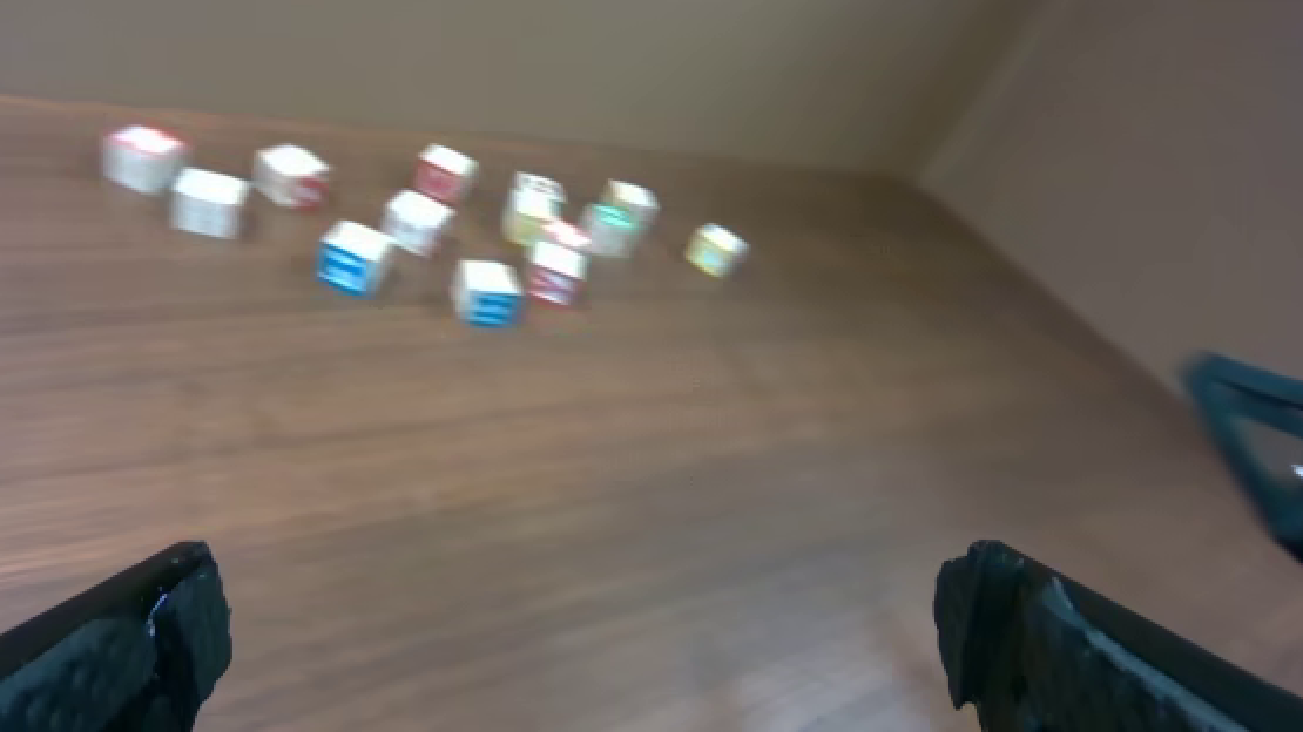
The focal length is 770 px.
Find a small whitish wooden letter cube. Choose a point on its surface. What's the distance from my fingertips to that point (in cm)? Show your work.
Where the fingertips would meet: pixel (587, 581), depth ≈ 9.5 cm
Small whitish wooden letter cube: pixel (207, 191), depth ≈ 46.7 cm
Forward = object depth - fingertip depth = 46.7 - 9.5 = 37.2 cm
Right of the fingertips ≈ -23.7 cm
Down from the fingertips ≈ -10.8 cm
Total distance = √(forward² + right² + down²) = √(37.2² + (-23.7)² + (-10.8)²) = 45.4 cm
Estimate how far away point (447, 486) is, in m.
0.398
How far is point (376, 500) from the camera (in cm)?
37.7
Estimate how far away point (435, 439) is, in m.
0.418
